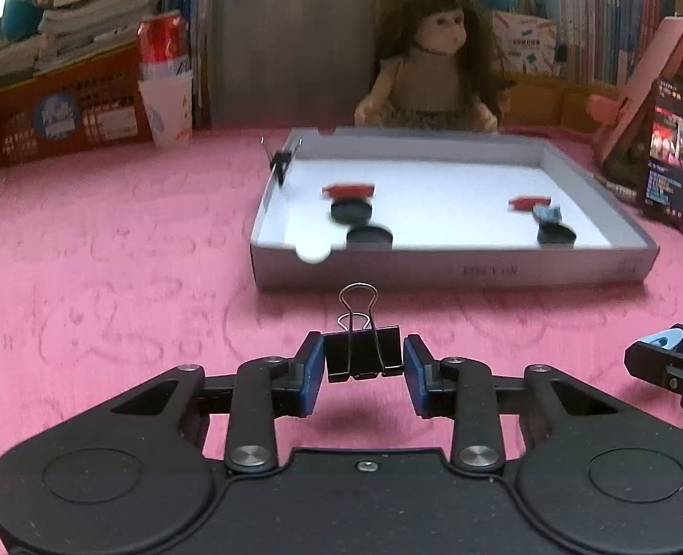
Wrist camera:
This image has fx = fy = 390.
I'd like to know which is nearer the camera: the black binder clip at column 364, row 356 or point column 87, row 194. The black binder clip at column 364, row 356.
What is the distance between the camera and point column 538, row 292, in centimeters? About 24.4 cm.
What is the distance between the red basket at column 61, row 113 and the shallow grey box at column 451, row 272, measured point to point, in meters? About 0.618 m.
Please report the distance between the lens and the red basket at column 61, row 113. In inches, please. About 18.1 in.
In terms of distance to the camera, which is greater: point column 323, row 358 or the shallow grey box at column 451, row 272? The shallow grey box at column 451, row 272.
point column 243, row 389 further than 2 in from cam Yes.
